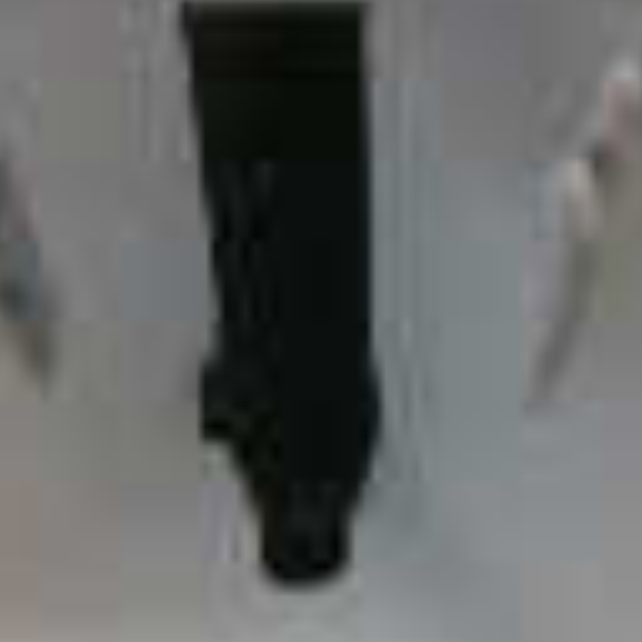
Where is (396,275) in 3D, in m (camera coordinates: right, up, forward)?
(0.022, 0.013, 0.305)

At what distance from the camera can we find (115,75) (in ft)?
0.91

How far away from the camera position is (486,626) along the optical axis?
371 millimetres

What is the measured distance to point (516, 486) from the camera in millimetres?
343

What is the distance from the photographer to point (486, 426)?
33.2 centimetres

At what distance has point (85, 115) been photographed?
0.921 ft

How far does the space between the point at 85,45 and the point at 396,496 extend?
0.17 meters

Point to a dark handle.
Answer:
(295, 295)

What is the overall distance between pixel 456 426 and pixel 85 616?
147mm

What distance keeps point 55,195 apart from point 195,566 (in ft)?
0.45

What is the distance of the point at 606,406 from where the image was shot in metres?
0.33

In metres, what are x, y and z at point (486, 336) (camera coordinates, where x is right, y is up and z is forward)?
(0.050, -0.005, 0.317)

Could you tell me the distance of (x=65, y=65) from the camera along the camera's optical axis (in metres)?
0.27

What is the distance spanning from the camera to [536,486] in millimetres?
343

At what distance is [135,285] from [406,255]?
0.08m
